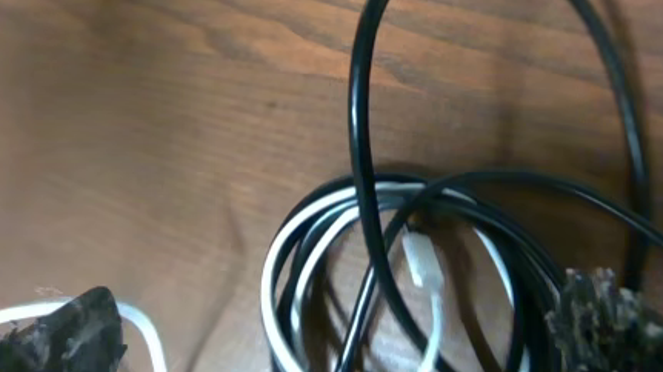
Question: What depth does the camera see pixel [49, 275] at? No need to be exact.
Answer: 0.23 meters

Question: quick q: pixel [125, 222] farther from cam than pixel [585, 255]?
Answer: yes

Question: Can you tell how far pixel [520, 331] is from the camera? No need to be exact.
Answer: 0.15 meters

